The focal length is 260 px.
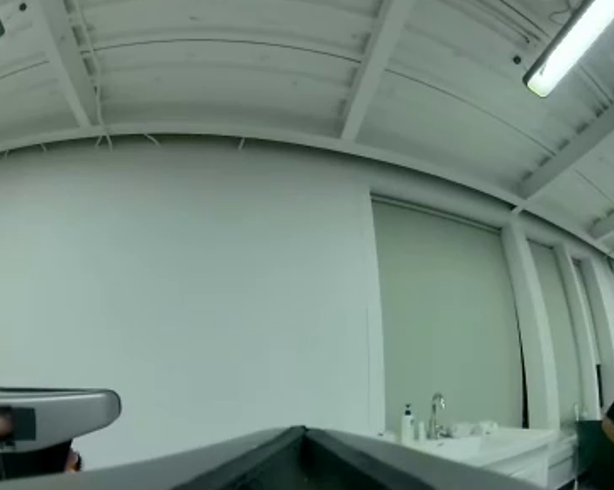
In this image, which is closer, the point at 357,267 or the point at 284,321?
the point at 284,321

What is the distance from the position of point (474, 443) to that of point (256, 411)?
1.12m

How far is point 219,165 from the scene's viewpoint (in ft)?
5.44

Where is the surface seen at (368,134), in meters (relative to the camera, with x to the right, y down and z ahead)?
(0.426, -0.790, 1.790)

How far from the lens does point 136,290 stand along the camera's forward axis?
116.4 cm

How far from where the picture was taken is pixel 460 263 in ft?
6.13

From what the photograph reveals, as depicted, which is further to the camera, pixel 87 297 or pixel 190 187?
pixel 190 187

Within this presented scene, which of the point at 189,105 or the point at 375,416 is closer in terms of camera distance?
the point at 375,416

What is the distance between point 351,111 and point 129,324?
66.50 inches

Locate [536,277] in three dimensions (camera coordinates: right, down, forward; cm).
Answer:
(205.0, 18.0, 182.2)

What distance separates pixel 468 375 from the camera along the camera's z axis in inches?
56.16

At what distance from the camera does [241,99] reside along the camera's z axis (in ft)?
5.34

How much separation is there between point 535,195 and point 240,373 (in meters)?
2.73

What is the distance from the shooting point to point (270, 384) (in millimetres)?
1056

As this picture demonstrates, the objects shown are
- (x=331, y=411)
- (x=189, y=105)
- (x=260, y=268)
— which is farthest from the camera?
(x=189, y=105)

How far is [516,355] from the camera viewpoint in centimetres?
159.2

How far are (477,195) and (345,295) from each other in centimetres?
166.4

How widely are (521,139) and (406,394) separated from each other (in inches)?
83.12

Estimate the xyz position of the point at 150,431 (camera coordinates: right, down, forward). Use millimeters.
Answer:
(-722, 789, 841)

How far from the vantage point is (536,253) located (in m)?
2.18

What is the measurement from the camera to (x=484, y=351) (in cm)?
154.1

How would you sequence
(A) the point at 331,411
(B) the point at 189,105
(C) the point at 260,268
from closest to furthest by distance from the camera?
1. (A) the point at 331,411
2. (C) the point at 260,268
3. (B) the point at 189,105

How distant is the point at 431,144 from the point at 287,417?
2087mm
